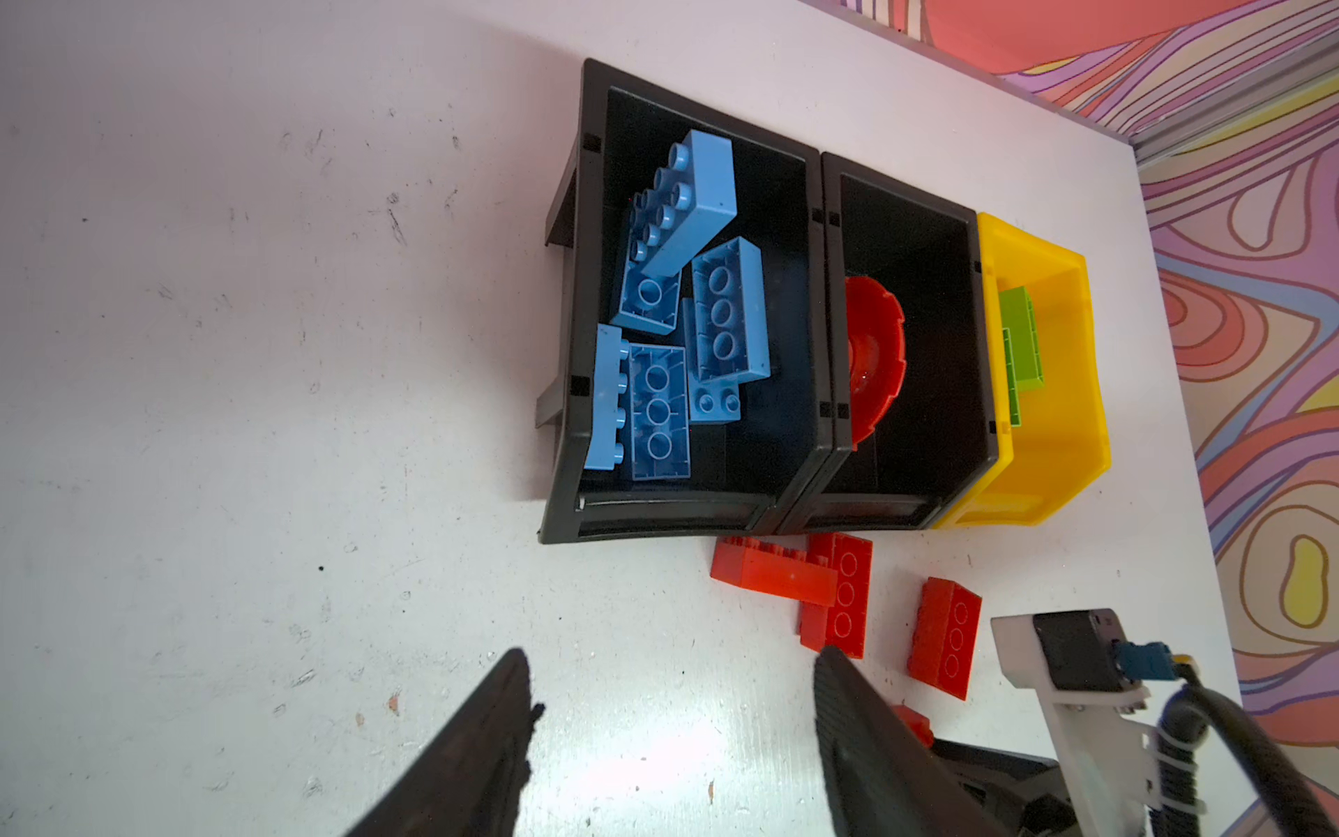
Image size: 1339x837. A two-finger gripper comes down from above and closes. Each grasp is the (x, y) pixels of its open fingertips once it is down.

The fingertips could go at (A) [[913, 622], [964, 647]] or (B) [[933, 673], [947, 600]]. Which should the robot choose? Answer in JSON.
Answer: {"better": "A", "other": "too_narrow"}

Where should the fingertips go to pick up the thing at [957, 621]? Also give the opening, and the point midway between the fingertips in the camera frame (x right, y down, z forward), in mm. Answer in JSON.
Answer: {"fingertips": [[930, 704], [951, 572]], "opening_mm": 84, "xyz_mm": [187, 146, 325]}

